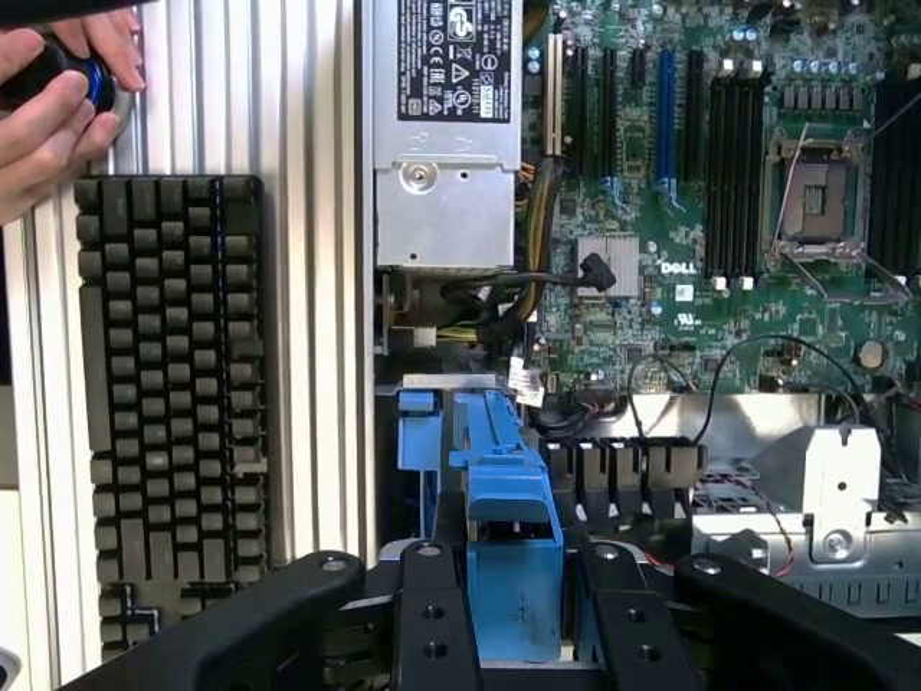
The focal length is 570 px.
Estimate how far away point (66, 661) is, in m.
0.437
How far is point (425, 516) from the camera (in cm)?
30.7
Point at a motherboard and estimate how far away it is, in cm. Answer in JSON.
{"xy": [743, 137], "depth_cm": 40.6}
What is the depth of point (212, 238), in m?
0.382
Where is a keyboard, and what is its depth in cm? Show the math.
Pixel: (170, 291)
Endpoints: (90, 417), (266, 413)
Apparent size = √((266 - 90)² + (417 - 413)²) = 176 px
Real size ≈ 12.0 cm
Distance from the camera = focal length × real size / apparent size = 570 × 12.0 / 176 = 38.9 cm
